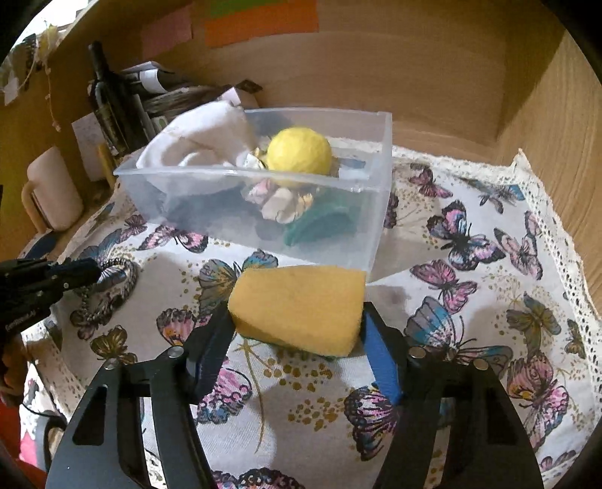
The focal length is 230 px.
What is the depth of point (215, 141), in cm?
17.7
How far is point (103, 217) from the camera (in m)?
0.24
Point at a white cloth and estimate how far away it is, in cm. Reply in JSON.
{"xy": [203, 139], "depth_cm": 17.2}
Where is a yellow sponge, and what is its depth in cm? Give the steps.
Pixel: (301, 305)
Edge pixels: (229, 297), (361, 314)
Size in the image = √((361 − 229)² + (314 − 297)²) = 133 px
Real size ≈ 6.4 cm
Depth = focal length × real size / size in the image = 230 × 6.4 / 133 = 11.1 cm
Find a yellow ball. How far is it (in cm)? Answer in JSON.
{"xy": [299, 156], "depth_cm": 15.0}
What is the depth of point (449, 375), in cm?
5.9
